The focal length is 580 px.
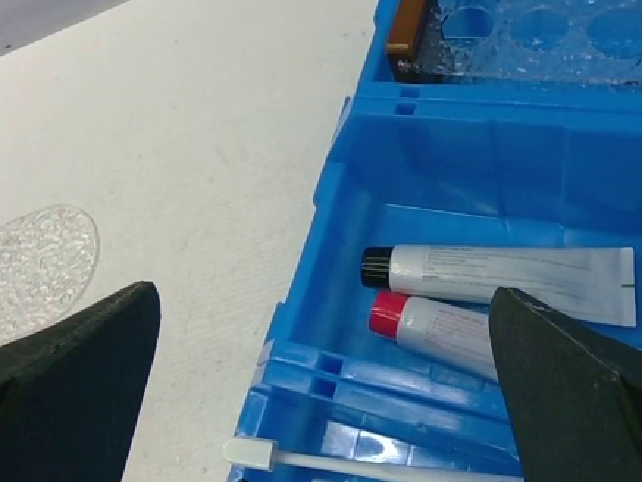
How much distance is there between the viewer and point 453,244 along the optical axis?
387mm

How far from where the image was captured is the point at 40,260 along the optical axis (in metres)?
0.51

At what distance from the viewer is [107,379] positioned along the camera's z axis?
116 mm

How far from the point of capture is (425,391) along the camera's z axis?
0.25m

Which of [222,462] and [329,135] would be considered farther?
[329,135]

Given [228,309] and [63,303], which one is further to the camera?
[63,303]

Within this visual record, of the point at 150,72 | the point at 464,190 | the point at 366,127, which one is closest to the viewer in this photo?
the point at 366,127

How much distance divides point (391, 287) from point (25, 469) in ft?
0.96

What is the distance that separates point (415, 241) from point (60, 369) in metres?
0.32

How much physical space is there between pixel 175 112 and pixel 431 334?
12.71 inches

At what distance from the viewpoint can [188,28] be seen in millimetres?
571

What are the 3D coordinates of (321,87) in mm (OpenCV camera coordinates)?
(0, -129, 484)

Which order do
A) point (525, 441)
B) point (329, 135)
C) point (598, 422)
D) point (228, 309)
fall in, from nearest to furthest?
point (598, 422)
point (525, 441)
point (228, 309)
point (329, 135)

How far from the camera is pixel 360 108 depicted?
0.32 metres

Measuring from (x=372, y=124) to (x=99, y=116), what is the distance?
344 mm

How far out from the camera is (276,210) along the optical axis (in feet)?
1.47

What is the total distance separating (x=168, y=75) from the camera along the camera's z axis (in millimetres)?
553

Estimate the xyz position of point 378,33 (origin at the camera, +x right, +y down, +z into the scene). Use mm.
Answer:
(40, -143, 394)

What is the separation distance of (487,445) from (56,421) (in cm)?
18.7

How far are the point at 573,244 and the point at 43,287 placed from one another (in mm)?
420

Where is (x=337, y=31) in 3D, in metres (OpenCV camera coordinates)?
(0.014, -0.184, 0.503)

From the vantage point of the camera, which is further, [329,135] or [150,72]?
[150,72]

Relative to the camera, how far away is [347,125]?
13.18 inches
